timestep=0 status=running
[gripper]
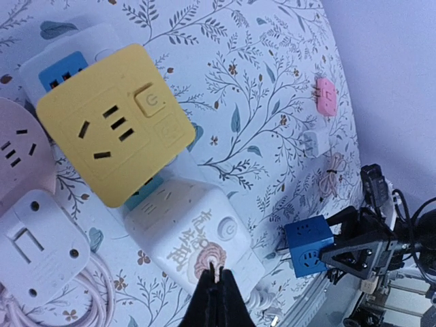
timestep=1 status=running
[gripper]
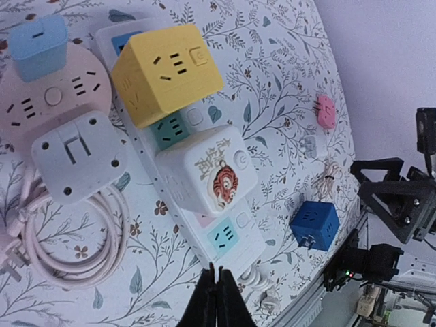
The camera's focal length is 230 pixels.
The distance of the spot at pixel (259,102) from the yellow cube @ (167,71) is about 208 mm.
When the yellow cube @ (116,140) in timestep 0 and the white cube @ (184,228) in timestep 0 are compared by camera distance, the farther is the white cube.
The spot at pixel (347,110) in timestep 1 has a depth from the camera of 539 mm.
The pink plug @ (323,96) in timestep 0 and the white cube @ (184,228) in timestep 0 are 347 mm apart.
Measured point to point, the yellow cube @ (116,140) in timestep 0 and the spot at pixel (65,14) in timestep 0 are 147 mm apart.
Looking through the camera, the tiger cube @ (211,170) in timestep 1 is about 162 mm away.
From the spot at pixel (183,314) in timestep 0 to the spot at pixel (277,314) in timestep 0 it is 157 mm.
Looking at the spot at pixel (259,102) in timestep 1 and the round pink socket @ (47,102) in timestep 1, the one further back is the spot at pixel (259,102) in timestep 1.
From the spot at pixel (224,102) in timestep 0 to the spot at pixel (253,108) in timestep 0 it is 44 mm.
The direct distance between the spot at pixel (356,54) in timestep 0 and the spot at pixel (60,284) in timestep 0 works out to 643 mm.
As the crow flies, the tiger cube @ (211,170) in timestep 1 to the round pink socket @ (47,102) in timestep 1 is 138 mm.
